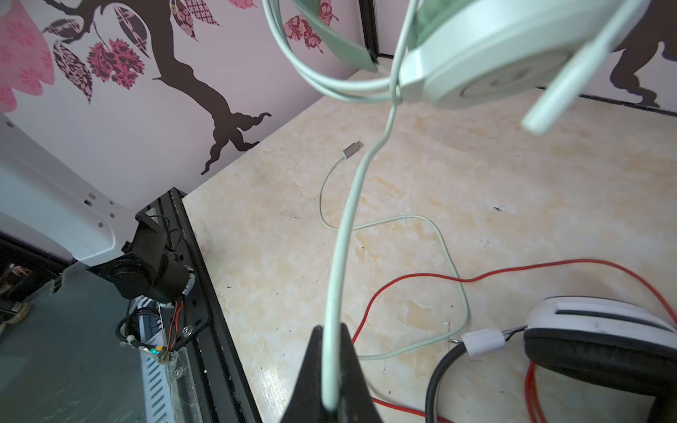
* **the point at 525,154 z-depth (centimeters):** 40.8
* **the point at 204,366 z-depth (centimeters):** 35.0
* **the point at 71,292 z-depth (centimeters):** 49.5
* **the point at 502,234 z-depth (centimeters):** 34.4
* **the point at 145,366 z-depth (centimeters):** 36.1
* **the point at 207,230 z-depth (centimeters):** 50.1
